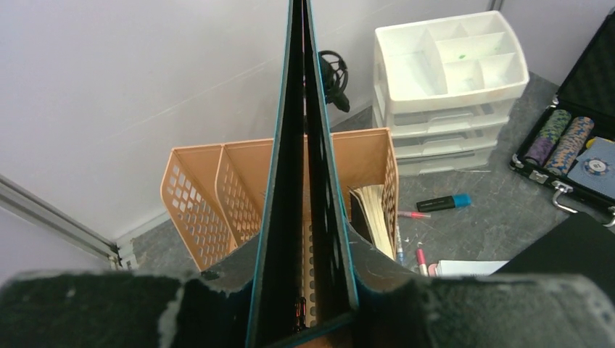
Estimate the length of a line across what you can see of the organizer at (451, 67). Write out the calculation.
Physical size ≈ 20.0 cm
Edge pixels: (441, 19), (456, 123)
Apparent size = √((456 - 441)² + (123 - 19)²) = 105 px
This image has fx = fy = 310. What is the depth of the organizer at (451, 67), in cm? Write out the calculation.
Depth = focal length × physical size / apparent size = 310 × 20.0 / 105 = 59.0 cm
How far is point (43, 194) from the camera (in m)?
0.57
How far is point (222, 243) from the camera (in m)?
0.62
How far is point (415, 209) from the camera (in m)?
0.66
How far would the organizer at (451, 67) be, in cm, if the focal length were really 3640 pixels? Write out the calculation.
Depth = focal length × physical size / apparent size = 3640 × 20.0 / 105 = 693.3 cm
